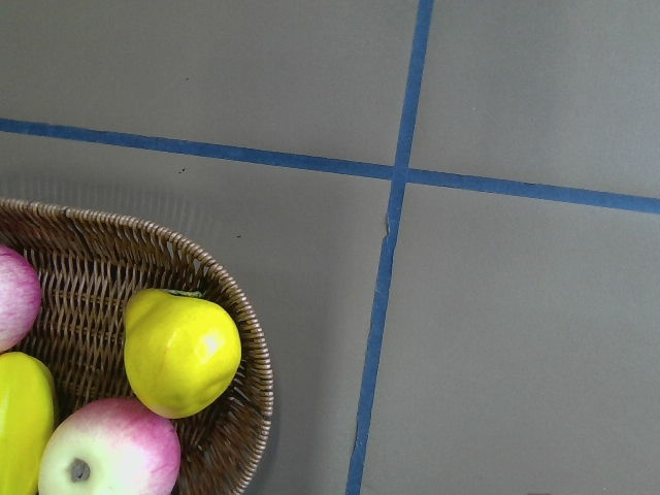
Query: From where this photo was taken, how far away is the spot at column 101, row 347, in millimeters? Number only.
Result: 348
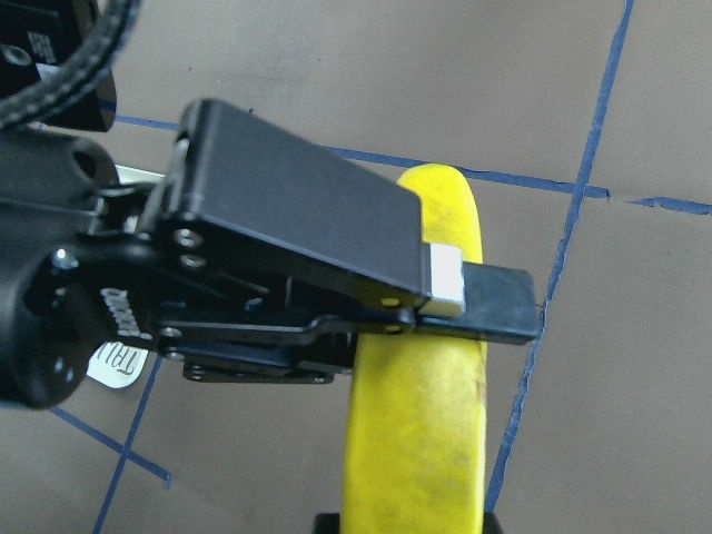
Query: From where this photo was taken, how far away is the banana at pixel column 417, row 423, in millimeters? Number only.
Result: 138
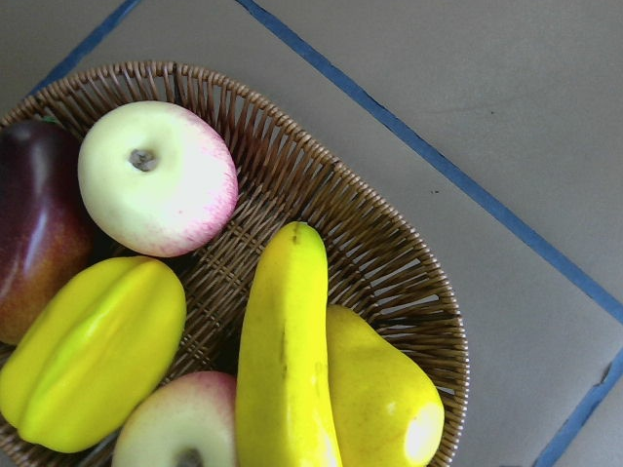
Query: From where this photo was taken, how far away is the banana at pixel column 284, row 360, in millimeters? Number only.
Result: 193
